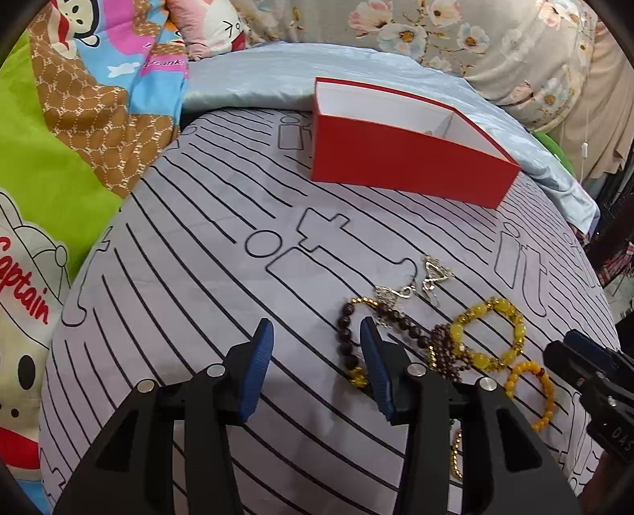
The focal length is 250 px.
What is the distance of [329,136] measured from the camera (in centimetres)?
18.4

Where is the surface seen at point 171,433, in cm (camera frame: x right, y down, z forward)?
(-5.0, 6.1, 5.8)

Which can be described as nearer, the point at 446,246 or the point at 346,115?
the point at 446,246

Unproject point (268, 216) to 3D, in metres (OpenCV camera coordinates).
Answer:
(-0.037, -0.032, 0.185)

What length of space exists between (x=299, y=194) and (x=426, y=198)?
0.418 feet

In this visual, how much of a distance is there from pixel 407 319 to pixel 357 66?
2.461ft

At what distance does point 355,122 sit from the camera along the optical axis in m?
0.174

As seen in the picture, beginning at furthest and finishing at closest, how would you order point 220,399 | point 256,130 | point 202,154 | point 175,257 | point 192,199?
point 256,130 → point 202,154 → point 192,199 → point 175,257 → point 220,399

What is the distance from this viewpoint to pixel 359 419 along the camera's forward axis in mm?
108

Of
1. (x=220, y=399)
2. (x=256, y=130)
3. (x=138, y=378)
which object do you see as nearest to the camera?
(x=220, y=399)

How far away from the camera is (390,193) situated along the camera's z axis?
0.734ft

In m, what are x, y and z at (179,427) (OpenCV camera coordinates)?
(-0.071, 0.088, 0.091)

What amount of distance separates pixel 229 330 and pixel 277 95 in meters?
0.331

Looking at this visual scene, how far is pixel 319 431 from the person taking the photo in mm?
103

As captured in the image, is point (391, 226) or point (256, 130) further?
point (256, 130)

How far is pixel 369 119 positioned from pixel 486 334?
33.0 cm

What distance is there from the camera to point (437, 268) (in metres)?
0.172

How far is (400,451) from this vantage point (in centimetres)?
9.6

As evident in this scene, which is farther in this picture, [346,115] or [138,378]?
[346,115]

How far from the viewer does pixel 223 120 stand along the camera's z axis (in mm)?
297

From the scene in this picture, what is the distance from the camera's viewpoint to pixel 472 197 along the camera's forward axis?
0.230 m

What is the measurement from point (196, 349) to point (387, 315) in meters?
0.114

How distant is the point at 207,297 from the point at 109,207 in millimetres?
200
